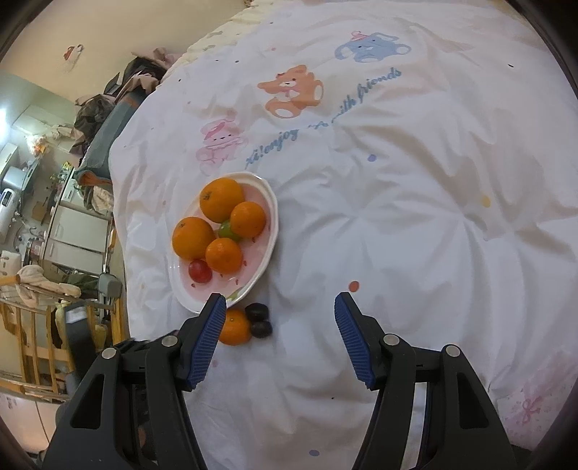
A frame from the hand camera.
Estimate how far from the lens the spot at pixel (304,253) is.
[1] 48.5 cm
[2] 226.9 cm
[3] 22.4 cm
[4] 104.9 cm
[3] 22.4 cm
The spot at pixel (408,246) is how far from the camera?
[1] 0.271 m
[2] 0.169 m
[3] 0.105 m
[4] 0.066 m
[2] 0.169 m
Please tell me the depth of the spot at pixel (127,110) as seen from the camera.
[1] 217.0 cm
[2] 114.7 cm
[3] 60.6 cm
[3] 60.6 cm
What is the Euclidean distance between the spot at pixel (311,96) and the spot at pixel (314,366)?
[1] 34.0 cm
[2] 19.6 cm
[1] 34.0 cm
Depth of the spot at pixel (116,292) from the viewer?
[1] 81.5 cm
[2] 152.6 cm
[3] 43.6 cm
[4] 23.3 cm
[2] 152.6 cm
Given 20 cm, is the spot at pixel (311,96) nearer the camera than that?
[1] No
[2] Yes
[1] No
